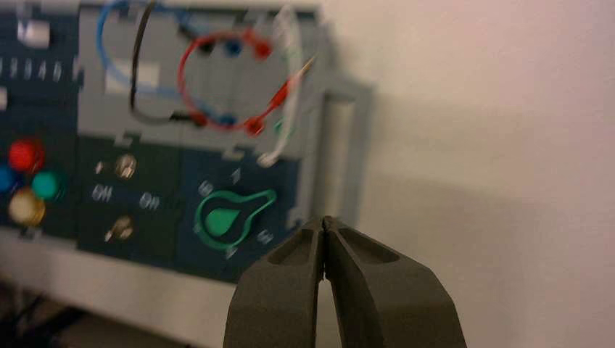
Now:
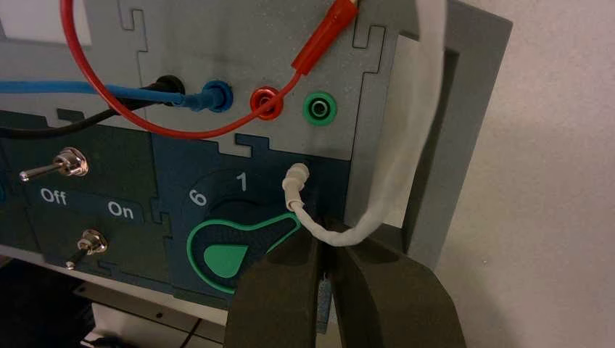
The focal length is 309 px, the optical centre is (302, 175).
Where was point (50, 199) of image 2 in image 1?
[99, 193]
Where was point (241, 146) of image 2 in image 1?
[238, 152]
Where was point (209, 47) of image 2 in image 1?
[227, 95]
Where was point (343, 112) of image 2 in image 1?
[298, 130]
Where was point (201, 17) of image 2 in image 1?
[224, 79]
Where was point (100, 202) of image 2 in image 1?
[137, 194]
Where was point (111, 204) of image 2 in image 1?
[145, 194]
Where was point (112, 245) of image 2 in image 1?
[136, 229]
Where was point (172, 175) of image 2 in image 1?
[191, 172]
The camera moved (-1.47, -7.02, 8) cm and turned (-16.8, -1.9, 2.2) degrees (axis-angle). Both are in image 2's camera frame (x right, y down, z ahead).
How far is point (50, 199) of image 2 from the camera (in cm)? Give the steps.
Same point in image 1: (99, 193)
Lens distortion: small
Without the rotation = (99, 193) rotated by (16.8, 1.9, -2.2) degrees = (108, 109)
Shift in y = 109 − 199 = -90 px
Pixels from centre = 109 − 175 = -66 px
Depth = (focal length × move down − pixels from centre × move ahead) / shift = (309 × (-7.02) − (-66) × 8) / (-90) = (-2169.18 − (-528)) / (-90) = -1641.18 / (-90) = 18.2 cm
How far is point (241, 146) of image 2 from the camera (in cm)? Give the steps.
Same point in image 1: (238, 152)
Lens distortion: small
Without the rotation = (238, 152) rotated by (16.8, 1.9, -2.2) degrees = (242, 59)
Shift in y = 59 − 146 = -87 px
Pixels from centre = 59 − 175 = -116 px
Depth = (focal length × move down − pixels from centre × move ahead) / shift = (309 × (-7.02) − (-116) × 8) / (-87) = (-2169.18 − (-928)) / (-87) = -1241.18 / (-87) = 14.3 cm
